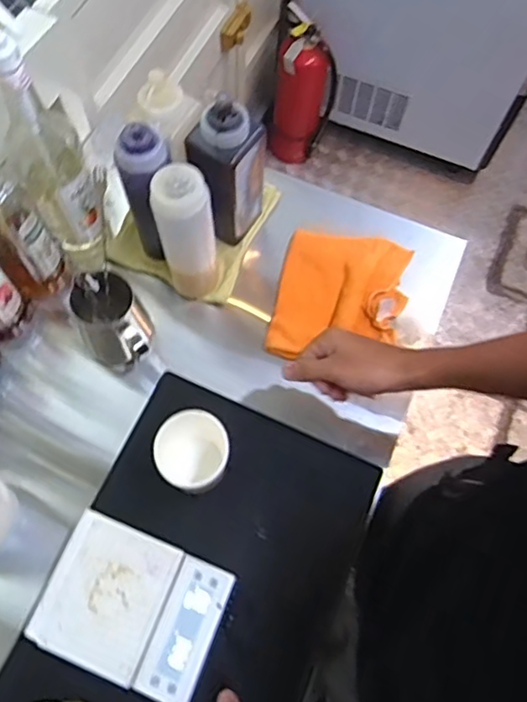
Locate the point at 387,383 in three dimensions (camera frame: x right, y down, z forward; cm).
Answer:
(12.1, 3.0, 59.3)

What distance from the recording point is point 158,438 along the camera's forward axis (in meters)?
0.656

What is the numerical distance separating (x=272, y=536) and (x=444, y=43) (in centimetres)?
135.2

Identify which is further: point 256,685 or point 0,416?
point 0,416

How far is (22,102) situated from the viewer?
1.977ft

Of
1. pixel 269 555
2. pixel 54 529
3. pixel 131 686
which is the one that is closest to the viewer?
pixel 131 686

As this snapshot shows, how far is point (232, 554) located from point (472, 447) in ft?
3.279

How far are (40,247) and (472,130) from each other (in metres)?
1.386

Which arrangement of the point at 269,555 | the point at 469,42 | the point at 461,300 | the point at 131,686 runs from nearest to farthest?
the point at 131,686, the point at 269,555, the point at 469,42, the point at 461,300

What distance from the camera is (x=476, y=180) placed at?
5.965ft

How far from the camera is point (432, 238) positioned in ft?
2.868

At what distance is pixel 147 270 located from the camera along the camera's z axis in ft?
2.738

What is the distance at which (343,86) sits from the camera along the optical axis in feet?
5.337

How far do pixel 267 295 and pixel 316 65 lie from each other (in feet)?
2.681

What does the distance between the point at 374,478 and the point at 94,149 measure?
65.0 centimetres

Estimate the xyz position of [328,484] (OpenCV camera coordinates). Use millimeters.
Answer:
(78, 157, 741)

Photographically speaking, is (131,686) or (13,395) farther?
(13,395)

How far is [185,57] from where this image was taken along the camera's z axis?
1.304m

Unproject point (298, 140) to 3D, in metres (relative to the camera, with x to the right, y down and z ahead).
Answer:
(0.106, -0.640, 1.764)

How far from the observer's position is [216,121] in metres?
0.651

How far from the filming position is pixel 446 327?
168.0cm

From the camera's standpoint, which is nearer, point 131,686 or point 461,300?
point 131,686

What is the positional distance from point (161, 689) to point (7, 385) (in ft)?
1.427
